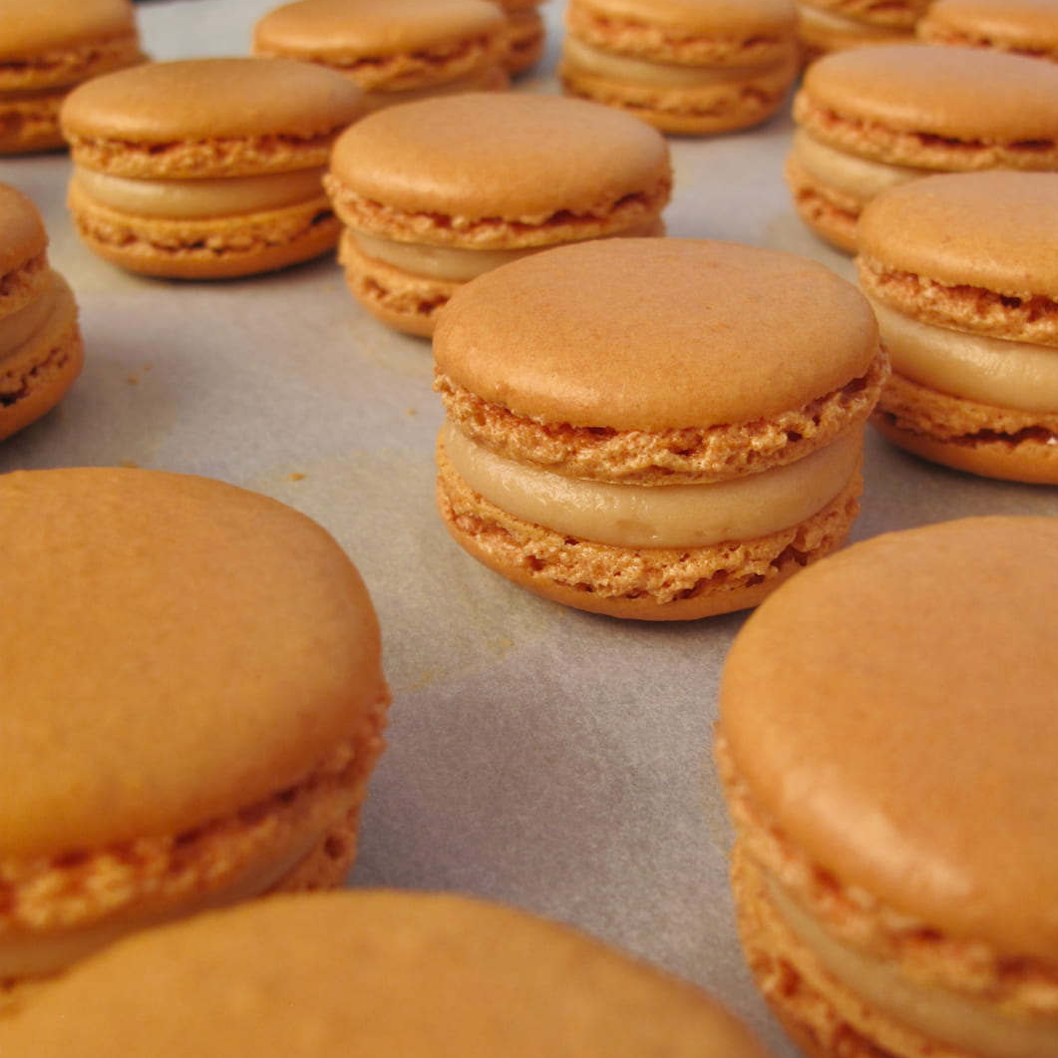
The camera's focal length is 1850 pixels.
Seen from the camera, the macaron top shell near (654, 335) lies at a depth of 18.5 cm.
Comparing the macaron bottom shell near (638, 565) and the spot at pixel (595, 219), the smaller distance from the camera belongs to the macaron bottom shell near (638, 565).
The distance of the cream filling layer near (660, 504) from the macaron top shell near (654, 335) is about 1.7 cm.
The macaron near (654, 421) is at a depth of 17.9 cm.
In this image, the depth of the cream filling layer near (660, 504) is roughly 18.4 cm.
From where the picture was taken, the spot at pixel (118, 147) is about 24.8 cm away.
